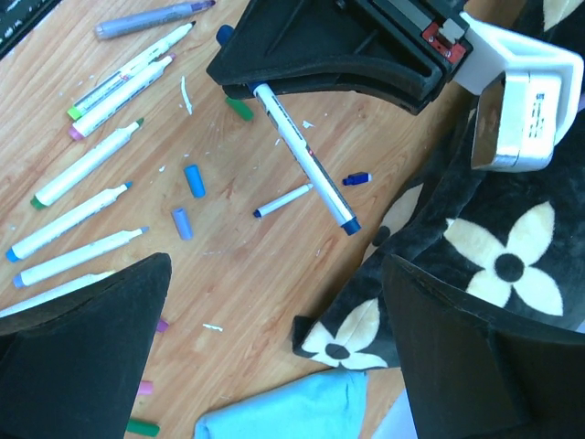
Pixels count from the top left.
the spot at pixel x=131, y=357 observed depth	4.5 inches.
nearest pick (the spot at pixel x=292, y=189, the spot at pixel x=86, y=147)	The spot at pixel x=86, y=147.
the spot at pixel x=558, y=364 z-depth	2.1 inches.
